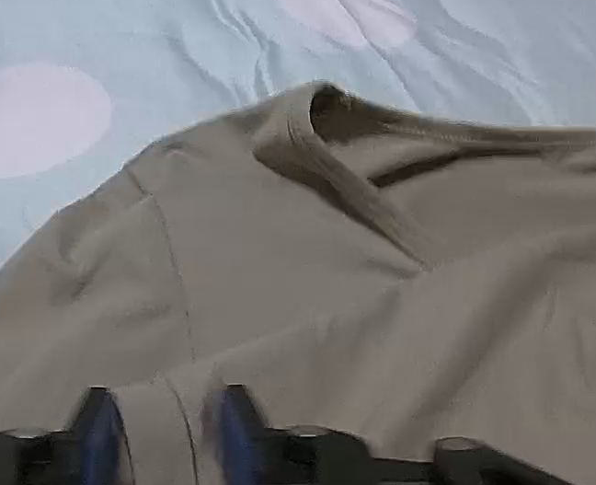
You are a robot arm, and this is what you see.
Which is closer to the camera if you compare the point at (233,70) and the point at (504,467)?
The nearer one is the point at (504,467).
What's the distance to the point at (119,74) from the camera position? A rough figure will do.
I'd estimate 27 cm.
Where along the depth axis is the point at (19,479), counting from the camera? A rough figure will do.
I'd say 9 cm.
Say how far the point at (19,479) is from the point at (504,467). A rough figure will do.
roughly 7 cm
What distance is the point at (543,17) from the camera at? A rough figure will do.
I'd estimate 36 cm.
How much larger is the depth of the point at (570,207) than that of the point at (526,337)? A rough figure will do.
Depth difference is 5 cm.
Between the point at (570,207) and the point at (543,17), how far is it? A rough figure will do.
Approximately 16 cm.
